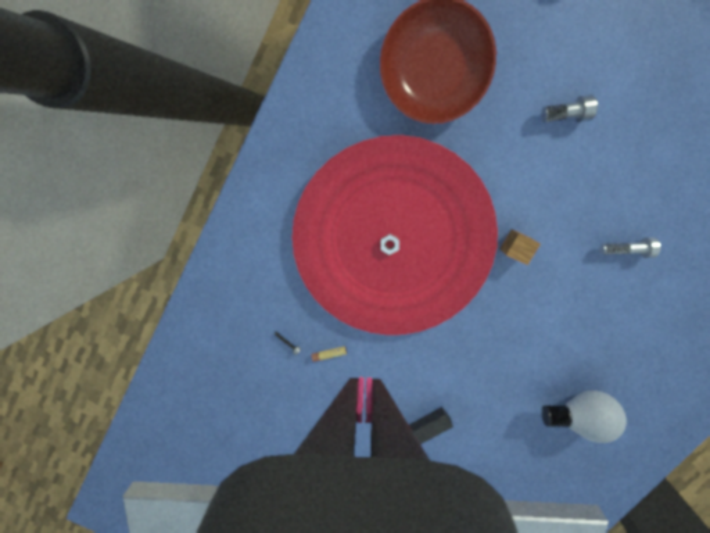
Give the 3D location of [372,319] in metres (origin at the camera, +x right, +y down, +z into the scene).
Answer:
(0.020, 0.063, 0.482)

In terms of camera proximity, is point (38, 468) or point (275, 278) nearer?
point (275, 278)

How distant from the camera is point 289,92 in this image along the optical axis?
0.424 m

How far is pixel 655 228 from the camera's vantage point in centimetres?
44.8

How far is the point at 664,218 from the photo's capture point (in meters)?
0.444

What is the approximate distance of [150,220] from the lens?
115.5cm

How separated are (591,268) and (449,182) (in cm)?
19.4

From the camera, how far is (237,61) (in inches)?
44.72

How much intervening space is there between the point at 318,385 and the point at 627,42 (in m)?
0.502

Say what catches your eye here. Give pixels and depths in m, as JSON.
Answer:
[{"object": "plate", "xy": [408, 208], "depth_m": 0.450}, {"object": "block", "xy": [431, 425], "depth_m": 0.515}, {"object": "cube", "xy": [519, 246], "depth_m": 0.434}, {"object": "bowl", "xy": [438, 60], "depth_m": 0.405}, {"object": "nut", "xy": [388, 238], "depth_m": 0.451}, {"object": "bolt", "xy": [289, 343], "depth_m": 0.503}]

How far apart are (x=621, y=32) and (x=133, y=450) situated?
76.8 cm

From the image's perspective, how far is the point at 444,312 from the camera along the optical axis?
0.473 m

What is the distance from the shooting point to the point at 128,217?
1.019 meters

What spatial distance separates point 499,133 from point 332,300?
25.7 centimetres

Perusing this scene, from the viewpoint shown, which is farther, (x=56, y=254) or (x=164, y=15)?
(x=56, y=254)

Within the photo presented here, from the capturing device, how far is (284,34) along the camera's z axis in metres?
1.208

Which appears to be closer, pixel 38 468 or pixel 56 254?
pixel 56 254

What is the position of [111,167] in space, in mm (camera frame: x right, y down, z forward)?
(-497, -203, 833)
